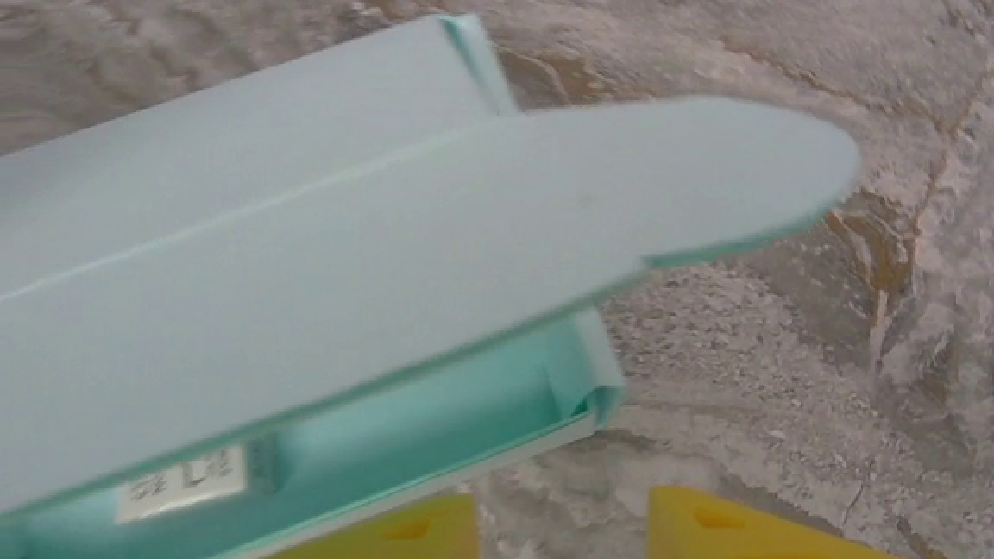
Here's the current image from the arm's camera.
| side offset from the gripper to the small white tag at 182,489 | left 8.4cm |
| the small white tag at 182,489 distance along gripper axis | 4.5cm |
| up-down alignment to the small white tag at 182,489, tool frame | down 3.7cm |
